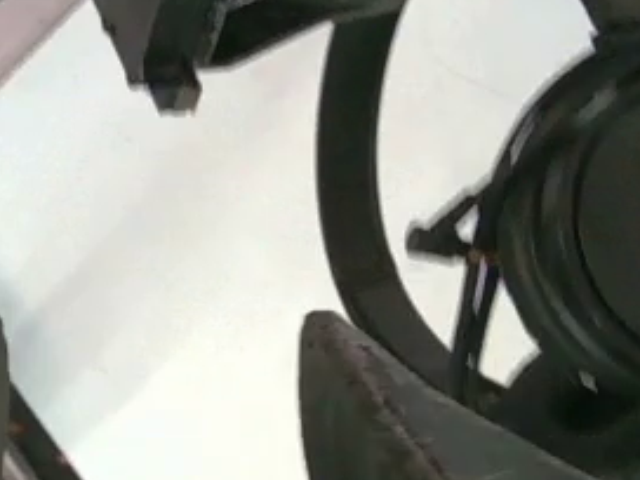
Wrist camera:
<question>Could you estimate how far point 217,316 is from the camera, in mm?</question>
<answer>556 millimeters.</answer>
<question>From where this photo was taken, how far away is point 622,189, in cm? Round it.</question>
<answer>22 centimeters.</answer>
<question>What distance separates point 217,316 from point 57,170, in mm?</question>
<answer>170 millimeters.</answer>
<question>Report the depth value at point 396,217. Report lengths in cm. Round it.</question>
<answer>55 centimeters.</answer>
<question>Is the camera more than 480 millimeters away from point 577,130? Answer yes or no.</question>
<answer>No.</answer>
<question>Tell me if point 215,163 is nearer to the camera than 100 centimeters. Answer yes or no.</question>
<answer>Yes.</answer>
